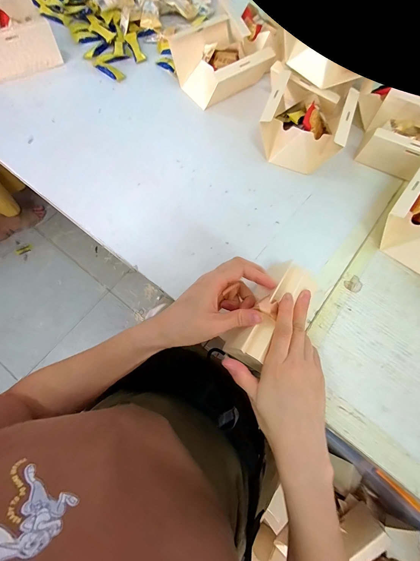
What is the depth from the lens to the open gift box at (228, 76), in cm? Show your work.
Edge pixels: (177, 79), (272, 34)
Physical size across the line of sight ≈ 19.0 cm
Apparent size = √((272 − 177)² + (79 − 34)²) = 105 px
Focal length ≈ 260 px
Depth = focal length × physical size ÷ apparent size = 260 × 19.0 ÷ 105 = 47.0 cm
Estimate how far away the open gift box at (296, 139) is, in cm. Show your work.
Edge pixels: (296, 74), (272, 164)
Physical size across the line of sight ≈ 15.4 cm
Apparent size = √((296 − 272)² + (164 − 74)²) = 93 px
Depth = focal length × physical size ÷ apparent size = 260 × 15.4 ÷ 93 = 43.1 cm
